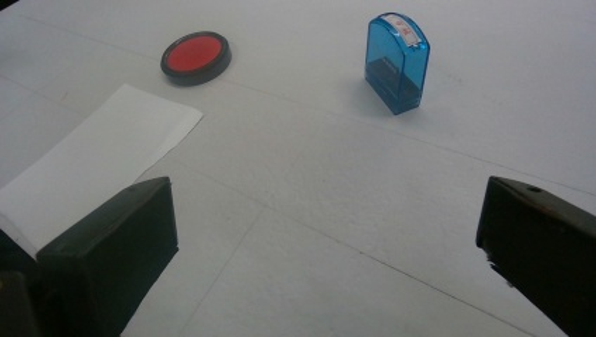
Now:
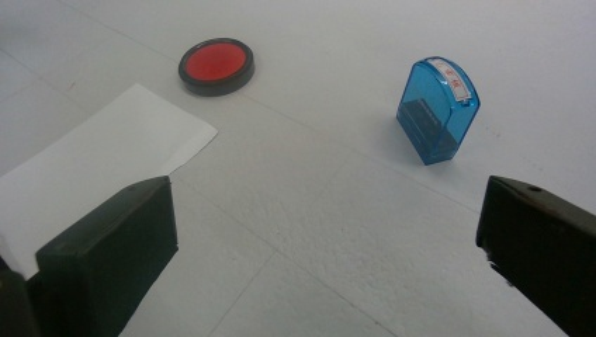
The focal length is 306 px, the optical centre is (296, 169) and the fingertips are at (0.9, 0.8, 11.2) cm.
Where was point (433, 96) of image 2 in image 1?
[389, 47]
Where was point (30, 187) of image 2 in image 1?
[37, 188]
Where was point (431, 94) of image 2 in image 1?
[387, 47]
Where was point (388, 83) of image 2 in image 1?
[354, 49]
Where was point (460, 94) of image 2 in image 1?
[410, 40]
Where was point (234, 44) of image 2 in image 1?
[209, 35]
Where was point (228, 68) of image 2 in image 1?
[206, 57]
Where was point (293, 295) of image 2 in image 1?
[283, 241]
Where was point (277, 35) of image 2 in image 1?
[249, 23]
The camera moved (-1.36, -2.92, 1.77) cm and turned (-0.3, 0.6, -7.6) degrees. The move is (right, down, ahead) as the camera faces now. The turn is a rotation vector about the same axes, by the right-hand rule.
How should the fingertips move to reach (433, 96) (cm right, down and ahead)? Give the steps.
In image 1: (389, 47)
Lens distortion: small
With the camera's turn undone = (389, 47) rotated by (0.3, -0.6, 7.6) degrees = (401, 59)
Shift in y = 59 - 96 = -37 px
Pixels from centre = 59 - 169 = -110 px
Depth = (focal length · move down - pixels from centre · move ahead) / shift = (306 · (-2.92) - (-110) · 1.77) / (-37) = (-893.52 - (-194.7)) / (-37) = -698.82 / (-37) = 18.9 cm
Right of the camera = (x - centre x) · depth / focal length = (433 - 296) · 18.9 / 306 = 8.5 cm
Down from the camera = (y - centre y) · depth / focal length = (96 - 169) · 18.9 / 306 = -4.5 cm
Offset = (right, down, depth) - fingertips = (8.5, -4.5, 18.9) - (0.9, 0.8, 11.2) = (7.6, -5.3, 7.7) cm
Would closing now pinch that exact spot? no
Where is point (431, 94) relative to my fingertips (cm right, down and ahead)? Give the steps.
In image 1: (387, 47)
Lens distortion: small
With the camera's turn undone = (387, 47) rotated by (0.3, -0.6, 7.6) degrees = (399, 58)
Shift in y = 58 - 94 = -36 px
Pixels from centre = 58 - 169 = -111 px
Depth = (focal length · move down - pixels from centre · move ahead) / shift = (306 · (-2.92) - (-111) · 1.77) / (-36) = (-893.52 - (-196.47)) / (-36) = -697.05 / (-36) = 19.4 cm
Right of the camera = (x - centre x) · depth / focal length = (431 - 296) · 19.4 / 306 = 8.6 cm
Down from the camera = (y - centre y) · depth / focal length = (94 - 169) · 19.4 / 306 = -4.8 cm
Offset = (right, down, depth) - fingertips = (8.6, -4.8, 19.4) - (0.9, 0.8, 11.2) = (7.7, -5.6, 8.2) cm
Would closing now pinch that exact spot? no
